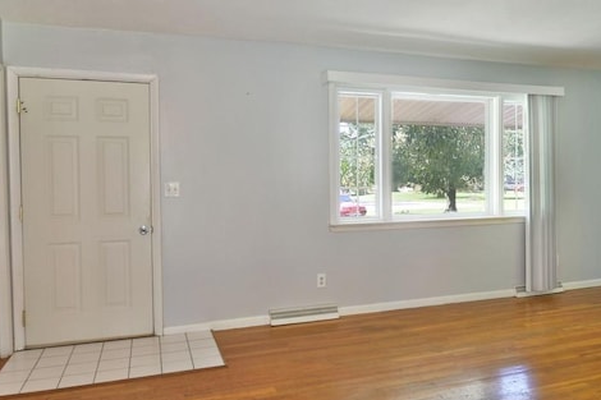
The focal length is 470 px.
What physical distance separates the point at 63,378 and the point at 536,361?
10.2 feet

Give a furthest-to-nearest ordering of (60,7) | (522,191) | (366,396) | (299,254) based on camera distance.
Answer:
(522,191) > (299,254) > (60,7) > (366,396)

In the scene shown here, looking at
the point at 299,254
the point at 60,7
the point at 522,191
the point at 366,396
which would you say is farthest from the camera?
the point at 522,191

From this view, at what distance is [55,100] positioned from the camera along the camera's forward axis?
354 centimetres

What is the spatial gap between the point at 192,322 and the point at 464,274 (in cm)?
264

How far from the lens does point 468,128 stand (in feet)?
15.3

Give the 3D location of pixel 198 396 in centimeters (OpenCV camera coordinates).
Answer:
(-58, 114, 276)

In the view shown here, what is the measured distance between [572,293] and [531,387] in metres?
2.58

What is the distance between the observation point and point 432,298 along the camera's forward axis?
4.50m

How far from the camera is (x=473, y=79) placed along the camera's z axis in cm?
453

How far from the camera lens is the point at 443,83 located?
4385 mm

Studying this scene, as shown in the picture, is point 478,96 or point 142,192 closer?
point 142,192

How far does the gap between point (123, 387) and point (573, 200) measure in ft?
15.4

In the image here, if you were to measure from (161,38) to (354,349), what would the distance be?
2816 millimetres

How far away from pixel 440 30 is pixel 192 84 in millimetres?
2115

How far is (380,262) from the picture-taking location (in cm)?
432

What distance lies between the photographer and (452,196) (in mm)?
4648

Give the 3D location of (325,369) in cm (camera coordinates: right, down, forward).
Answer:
(17, 111, 307)

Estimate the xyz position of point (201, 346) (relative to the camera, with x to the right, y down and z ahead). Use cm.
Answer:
(-73, 109, 353)

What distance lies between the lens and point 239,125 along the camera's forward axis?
3913 mm

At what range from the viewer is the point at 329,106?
13.5 feet

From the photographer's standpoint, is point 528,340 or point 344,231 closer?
point 528,340
